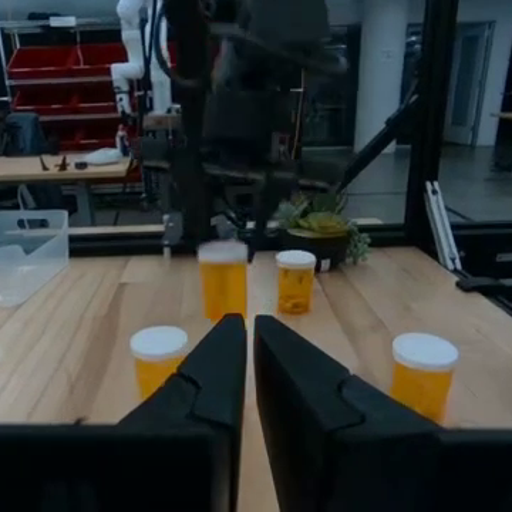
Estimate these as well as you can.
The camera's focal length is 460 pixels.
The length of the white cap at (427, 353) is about 2 in.
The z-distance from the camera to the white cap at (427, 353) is 13 in.
